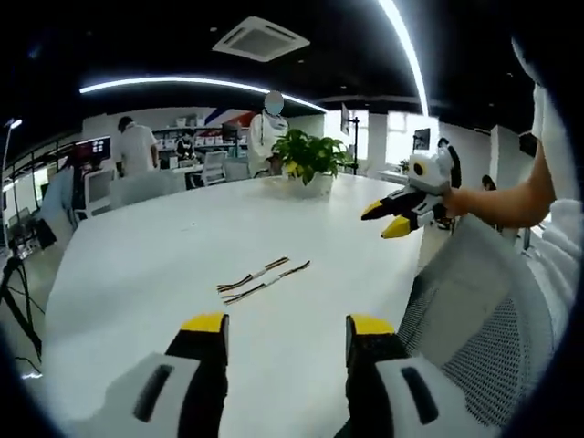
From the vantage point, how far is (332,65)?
8.817 ft

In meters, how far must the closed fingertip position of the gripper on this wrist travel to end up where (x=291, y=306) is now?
0.167

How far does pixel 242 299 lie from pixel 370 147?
233.50 inches

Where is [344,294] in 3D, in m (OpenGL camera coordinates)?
(0.092, -0.112, -0.301)

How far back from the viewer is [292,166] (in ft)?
2.669

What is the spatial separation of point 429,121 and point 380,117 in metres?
1.518

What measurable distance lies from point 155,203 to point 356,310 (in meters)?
0.972

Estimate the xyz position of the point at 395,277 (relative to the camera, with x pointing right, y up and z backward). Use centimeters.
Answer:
(21.3, -10.1, -33.6)

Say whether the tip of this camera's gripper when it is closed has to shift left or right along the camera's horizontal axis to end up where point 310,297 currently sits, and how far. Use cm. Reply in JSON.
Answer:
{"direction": "right", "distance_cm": 3.7}

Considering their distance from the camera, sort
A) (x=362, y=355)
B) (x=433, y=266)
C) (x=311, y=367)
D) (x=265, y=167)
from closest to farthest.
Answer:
(x=362, y=355) → (x=311, y=367) → (x=433, y=266) → (x=265, y=167)

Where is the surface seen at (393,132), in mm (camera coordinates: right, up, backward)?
(3025, 2746, -4511)

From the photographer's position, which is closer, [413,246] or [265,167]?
[413,246]

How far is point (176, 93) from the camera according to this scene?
11.372 ft

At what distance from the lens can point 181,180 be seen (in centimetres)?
258.4

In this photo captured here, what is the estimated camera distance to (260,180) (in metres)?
1.395

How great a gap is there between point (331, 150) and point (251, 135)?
42.86 inches

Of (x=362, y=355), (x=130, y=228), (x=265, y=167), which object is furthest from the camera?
(x=265, y=167)

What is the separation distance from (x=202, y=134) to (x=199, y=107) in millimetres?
909

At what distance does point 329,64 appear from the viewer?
265.4cm

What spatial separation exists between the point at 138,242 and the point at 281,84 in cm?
491.6

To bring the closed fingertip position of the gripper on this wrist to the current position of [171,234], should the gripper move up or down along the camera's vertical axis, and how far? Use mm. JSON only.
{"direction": "up", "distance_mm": 29}

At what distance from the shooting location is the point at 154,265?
339 millimetres

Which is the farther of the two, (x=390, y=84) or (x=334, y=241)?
(x=390, y=84)

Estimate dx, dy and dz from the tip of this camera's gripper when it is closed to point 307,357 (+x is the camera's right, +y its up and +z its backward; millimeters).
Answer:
(25, -105, -68)

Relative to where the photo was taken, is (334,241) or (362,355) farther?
(334,241)

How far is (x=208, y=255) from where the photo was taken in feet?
1.311

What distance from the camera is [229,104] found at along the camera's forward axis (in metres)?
4.889
